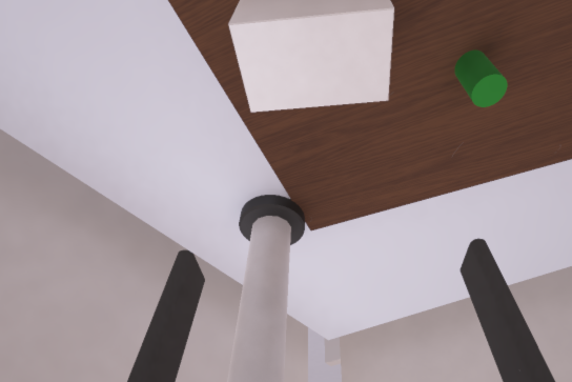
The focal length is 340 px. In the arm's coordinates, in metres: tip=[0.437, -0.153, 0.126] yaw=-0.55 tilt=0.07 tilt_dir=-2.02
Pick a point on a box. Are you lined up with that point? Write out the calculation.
Box: at (314, 43)
Where the gripper would land: (320, 47)
Error right in the image ≈ -0.004 m
Error up in the image ≈ 0.002 m
Image right, in the arm's axes = (cos(yaw), sin(yaw)) = (cos(-0.55), sin(-0.55)) = (0.853, -0.523)
Image up, in the arm's axes = (-sin(yaw), cos(yaw)) = (0.523, 0.853)
Move = error right × image right + error up × image up = -0.004 × (0.853, -0.523) + 0.002 × (0.523, 0.853) = (-0.002, 0.004) m
Target = tip + move = (0.437, -0.153) + (-0.002, 0.004) = (0.435, -0.149) m
Distance to move = √((-0.002)² + 0.004²) = 0.004 m
Lined up (within 0.02 m)? 0.004 < 0.02, so yes
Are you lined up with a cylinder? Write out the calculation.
Cylinder: at (481, 78)
Where the gripper would land: (320, 47)
Error right in the image ≈ 0.134 m
Error up in the image ≈ -0.045 m
Image right, in the arm's axes = (cos(yaw), sin(yaw)) = (cos(-0.55), sin(-0.55)) = (0.853, -0.523)
Image up, in the arm's axes = (-sin(yaw), cos(yaw)) = (0.523, 0.853)
Move = error right × image right + error up × image up = 0.134 × (0.853, -0.523) + (-0.045) × (0.523, 0.853) = (0.091, -0.108) m
Target = tip + move = (0.437, -0.153) + (0.091, -0.108) = (0.528, -0.261) m
Distance to move = √(0.091² + (-0.108)²) = 0.141 m
Lined up (within 0.02 m)? 0.141 ≥ 0.02, so no
